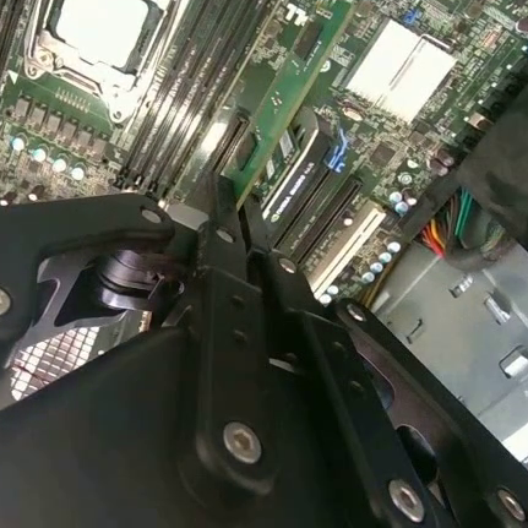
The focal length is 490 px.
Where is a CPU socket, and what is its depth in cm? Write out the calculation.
Position in the image: (113, 1)
Edges: (35, 5), (170, 41)
Size in the image = √((170 - 35)² + (41 - 5)²) = 140 px
True size ≈ 7.7 cm
Depth = focal length · true size / size in the image = 490 · 7.7 / 140 = 26.9 cm
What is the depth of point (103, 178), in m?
0.318
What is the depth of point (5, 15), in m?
0.273
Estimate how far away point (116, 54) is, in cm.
27.3
